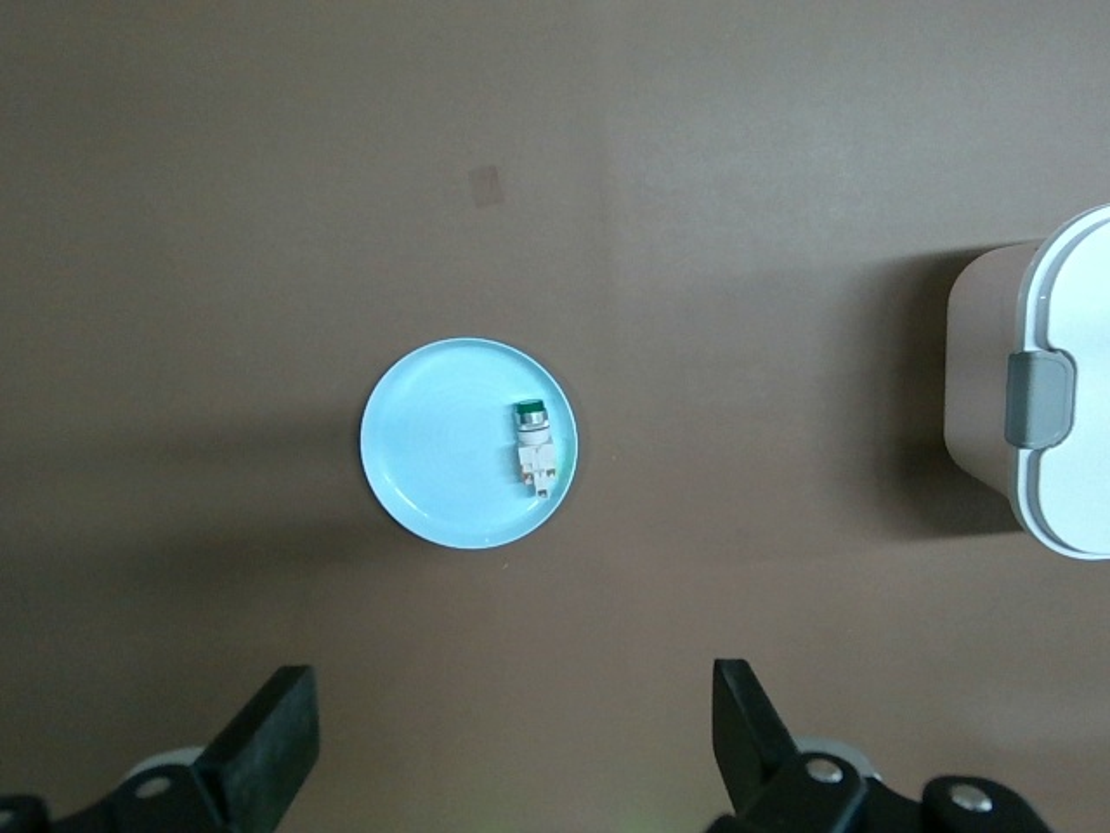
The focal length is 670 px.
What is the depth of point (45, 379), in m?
0.570
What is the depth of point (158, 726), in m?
0.637
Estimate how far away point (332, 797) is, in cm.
65.6
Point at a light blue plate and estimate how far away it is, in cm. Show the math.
Location: (441, 467)
Edges: (361, 443), (576, 443)
Apparent size = 576 - 361 = 215 px
True size ≈ 18.4 cm
Distance = focal length * true size / apparent size = 670 * 18.4 / 215 = 57.3 cm
